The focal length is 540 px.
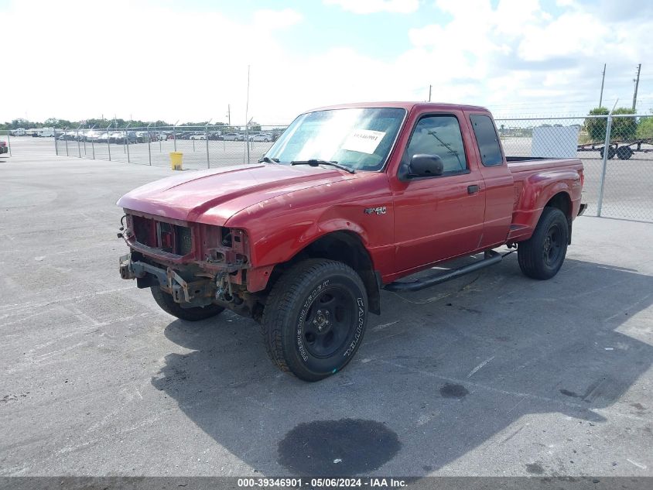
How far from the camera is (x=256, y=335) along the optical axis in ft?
16.2

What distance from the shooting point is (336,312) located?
4.26 meters

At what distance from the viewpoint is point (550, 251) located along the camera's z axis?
22.5 feet

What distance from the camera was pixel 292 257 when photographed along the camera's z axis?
387 cm

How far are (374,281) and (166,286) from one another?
64.6 inches

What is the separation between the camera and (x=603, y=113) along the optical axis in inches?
1165

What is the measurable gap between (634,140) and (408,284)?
26669 mm

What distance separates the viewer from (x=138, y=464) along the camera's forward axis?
3083 mm

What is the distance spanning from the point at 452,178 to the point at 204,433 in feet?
10.2

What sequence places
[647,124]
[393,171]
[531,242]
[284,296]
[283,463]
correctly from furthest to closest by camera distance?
[647,124] > [531,242] > [393,171] > [284,296] > [283,463]

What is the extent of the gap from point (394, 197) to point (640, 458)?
2.44m

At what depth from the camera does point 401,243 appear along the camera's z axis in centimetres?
461

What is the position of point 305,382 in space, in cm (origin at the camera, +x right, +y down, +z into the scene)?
(-16, 102, 402)

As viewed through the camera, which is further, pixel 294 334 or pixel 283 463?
pixel 294 334

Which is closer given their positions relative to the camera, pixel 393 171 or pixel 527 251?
pixel 393 171

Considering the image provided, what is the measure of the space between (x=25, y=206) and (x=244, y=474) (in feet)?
36.5

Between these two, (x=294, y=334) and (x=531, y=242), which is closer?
(x=294, y=334)

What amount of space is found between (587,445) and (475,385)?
2.97ft

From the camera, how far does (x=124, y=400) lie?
379 cm

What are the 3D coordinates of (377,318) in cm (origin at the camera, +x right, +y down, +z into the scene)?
(51, 73, 543)

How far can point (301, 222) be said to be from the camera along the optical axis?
3.79m

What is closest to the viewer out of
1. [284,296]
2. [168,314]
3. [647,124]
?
[284,296]

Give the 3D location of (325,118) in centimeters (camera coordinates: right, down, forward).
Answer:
(-1, -123, 526)
